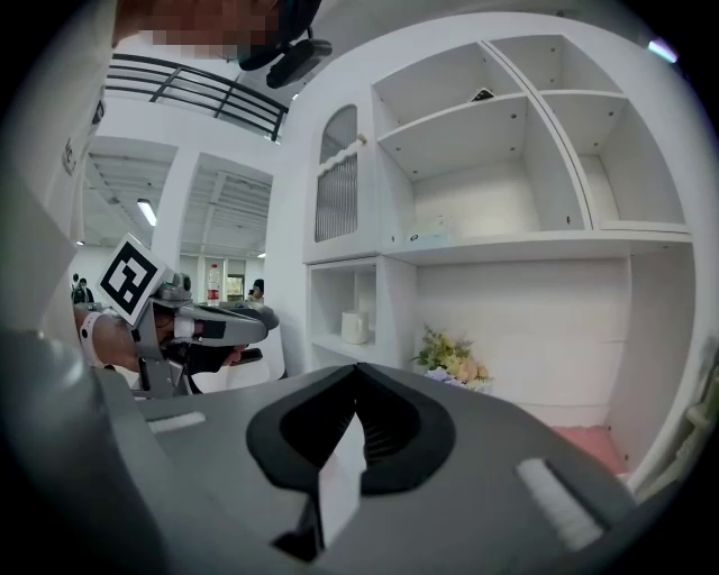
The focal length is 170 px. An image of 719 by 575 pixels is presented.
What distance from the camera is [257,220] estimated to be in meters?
2.852

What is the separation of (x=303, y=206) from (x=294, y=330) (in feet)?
2.624

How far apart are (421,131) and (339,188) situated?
0.264m

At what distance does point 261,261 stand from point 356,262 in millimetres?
5768

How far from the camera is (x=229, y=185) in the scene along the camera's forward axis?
169.8cm

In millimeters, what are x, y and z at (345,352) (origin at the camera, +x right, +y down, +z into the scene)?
(-38, 181, 440)

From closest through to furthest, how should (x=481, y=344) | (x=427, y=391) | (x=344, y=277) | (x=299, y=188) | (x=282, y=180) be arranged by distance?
1. (x=427, y=391)
2. (x=481, y=344)
3. (x=344, y=277)
4. (x=299, y=188)
5. (x=282, y=180)

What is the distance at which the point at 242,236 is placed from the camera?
11.562ft

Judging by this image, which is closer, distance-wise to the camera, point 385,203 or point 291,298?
point 385,203

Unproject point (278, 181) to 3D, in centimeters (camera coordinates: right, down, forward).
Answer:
(-74.7, -95.5, 133.1)

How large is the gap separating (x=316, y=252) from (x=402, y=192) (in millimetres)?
320

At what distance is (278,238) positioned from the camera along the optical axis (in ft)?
4.064

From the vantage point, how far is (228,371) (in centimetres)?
60.8

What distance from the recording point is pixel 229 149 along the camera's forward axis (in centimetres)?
107.2

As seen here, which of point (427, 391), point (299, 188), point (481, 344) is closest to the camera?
point (427, 391)

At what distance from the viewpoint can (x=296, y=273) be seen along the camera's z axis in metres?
1.029

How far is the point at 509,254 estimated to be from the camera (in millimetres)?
302

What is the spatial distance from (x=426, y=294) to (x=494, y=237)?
0.326 m

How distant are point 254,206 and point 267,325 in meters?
2.448

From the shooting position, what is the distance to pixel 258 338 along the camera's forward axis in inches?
6.56

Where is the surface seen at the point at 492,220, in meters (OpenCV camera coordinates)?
(0.384, -0.186, 0.399)

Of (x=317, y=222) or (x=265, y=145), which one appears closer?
(x=317, y=222)

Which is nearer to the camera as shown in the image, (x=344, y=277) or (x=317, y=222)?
(x=317, y=222)
